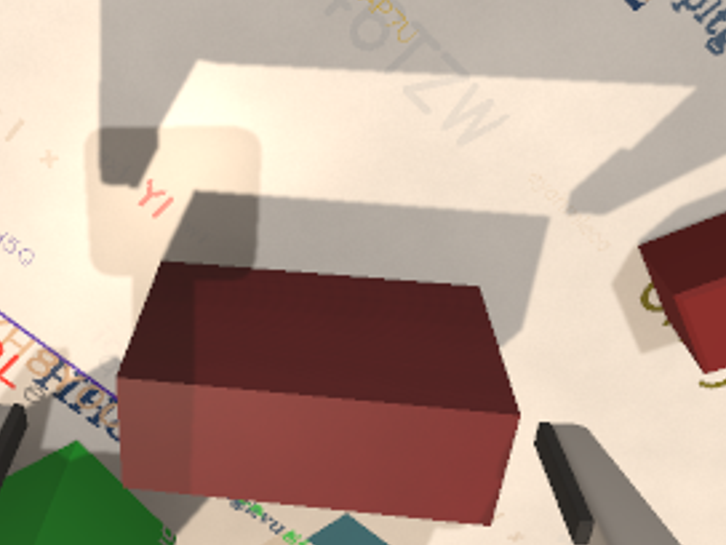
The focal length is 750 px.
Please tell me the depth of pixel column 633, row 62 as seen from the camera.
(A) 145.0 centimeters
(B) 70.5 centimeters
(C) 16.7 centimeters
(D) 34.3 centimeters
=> (C) 16.7 centimeters
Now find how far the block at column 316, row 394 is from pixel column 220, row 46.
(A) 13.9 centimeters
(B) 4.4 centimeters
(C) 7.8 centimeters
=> (C) 7.8 centimeters
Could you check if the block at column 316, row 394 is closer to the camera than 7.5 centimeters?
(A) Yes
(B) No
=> (B) No
